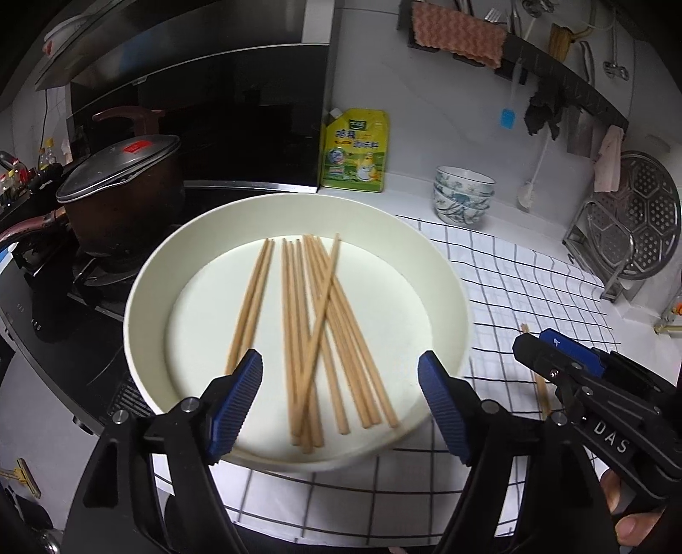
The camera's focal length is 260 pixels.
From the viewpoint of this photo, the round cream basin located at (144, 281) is 0.184 m away.
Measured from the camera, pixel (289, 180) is 0.491 m away.
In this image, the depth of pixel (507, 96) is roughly 0.347 m.
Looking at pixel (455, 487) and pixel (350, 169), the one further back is pixel (350, 169).
